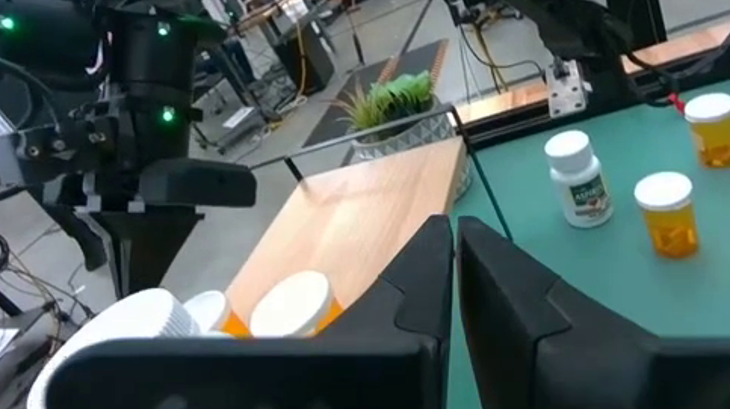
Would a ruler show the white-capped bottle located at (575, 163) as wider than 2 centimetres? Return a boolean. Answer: true
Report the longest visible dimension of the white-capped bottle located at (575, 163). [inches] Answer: 3.9 inches
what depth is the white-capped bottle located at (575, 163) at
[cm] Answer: 47.8 centimetres
